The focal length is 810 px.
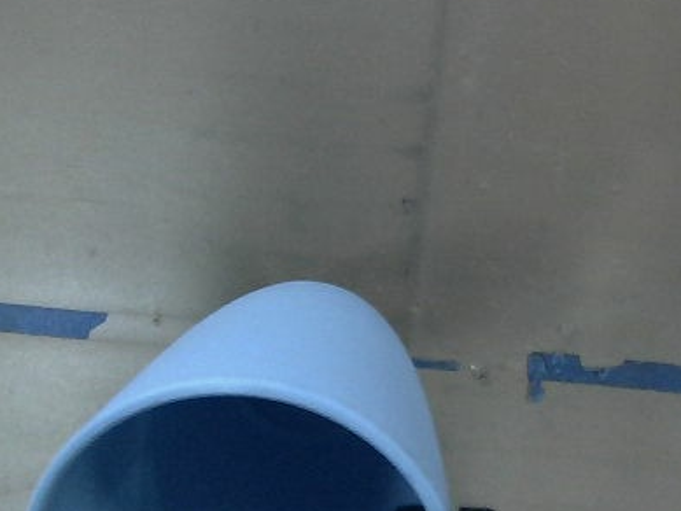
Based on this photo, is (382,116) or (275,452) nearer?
(275,452)

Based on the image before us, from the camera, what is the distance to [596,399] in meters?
0.282

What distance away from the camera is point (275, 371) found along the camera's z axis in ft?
0.516

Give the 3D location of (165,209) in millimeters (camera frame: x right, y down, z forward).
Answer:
(-60, -16, 283)

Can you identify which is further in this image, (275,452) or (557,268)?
(557,268)

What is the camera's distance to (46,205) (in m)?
0.284

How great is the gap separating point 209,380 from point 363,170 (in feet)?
0.462

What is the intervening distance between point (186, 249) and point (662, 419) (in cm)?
17.8

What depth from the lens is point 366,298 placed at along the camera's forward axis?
282 millimetres

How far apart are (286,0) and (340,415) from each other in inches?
6.73

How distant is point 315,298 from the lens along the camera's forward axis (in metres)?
0.235

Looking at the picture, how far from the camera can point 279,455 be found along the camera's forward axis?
0.837ft

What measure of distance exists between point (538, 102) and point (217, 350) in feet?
0.515

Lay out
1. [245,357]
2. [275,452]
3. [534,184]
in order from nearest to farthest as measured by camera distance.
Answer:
[245,357] < [275,452] < [534,184]

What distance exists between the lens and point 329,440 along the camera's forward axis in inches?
10.27

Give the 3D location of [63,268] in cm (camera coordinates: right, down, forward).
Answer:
(-9.5, 0.5, 28.6)

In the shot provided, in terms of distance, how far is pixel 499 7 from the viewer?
0.891 ft

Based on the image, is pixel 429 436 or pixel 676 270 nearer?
pixel 429 436

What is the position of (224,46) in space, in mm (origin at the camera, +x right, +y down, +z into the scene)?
(-39, -71, 277)

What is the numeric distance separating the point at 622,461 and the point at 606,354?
3.9 cm

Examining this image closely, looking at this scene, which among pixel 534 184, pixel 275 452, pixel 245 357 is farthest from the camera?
pixel 534 184

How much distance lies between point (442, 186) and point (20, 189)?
14.4cm

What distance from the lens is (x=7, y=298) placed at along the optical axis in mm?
288
